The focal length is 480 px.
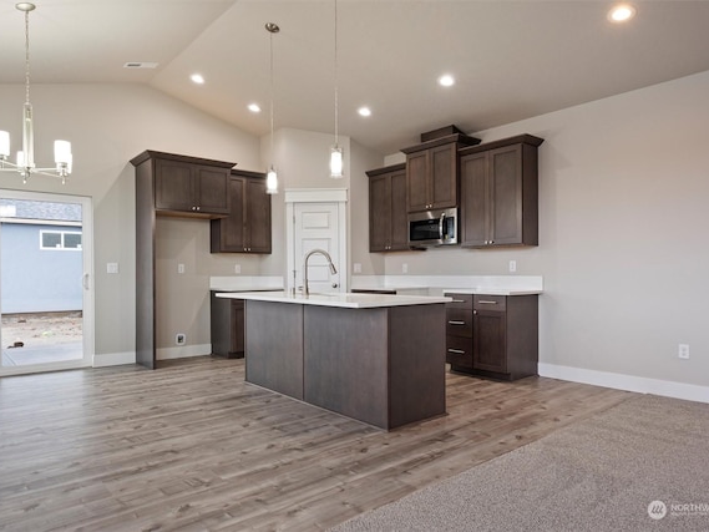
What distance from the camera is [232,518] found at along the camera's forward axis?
6.91ft

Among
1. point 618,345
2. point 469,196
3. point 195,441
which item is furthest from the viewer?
point 469,196

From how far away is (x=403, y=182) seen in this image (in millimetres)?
6387

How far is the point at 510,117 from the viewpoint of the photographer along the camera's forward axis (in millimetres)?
5283

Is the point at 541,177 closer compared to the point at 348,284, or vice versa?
the point at 541,177

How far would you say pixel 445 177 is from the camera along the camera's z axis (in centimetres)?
551

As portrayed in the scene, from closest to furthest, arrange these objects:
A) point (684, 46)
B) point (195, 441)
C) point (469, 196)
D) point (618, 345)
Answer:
point (195, 441)
point (684, 46)
point (618, 345)
point (469, 196)

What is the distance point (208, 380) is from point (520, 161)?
12.7 feet

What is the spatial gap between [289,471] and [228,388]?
2.10m

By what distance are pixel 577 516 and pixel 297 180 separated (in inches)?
208

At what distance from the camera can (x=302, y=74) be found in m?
5.23

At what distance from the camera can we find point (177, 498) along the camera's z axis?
7.52 feet

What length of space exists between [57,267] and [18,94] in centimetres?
191

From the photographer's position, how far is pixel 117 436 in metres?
3.17

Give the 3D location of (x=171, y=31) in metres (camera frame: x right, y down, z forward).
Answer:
(-1.78, -2.27, 4.62)

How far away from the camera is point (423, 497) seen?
2.30 m

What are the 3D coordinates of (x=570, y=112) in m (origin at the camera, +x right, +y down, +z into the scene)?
(2.17, -1.55, 4.91)

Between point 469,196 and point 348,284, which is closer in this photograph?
point 469,196

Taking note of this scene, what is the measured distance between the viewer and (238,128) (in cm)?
683

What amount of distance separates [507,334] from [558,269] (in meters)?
0.89

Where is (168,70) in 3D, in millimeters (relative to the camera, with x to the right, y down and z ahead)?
(-2185, -2301, 5594)

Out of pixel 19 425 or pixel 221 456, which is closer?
pixel 221 456

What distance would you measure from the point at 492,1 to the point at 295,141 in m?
3.48
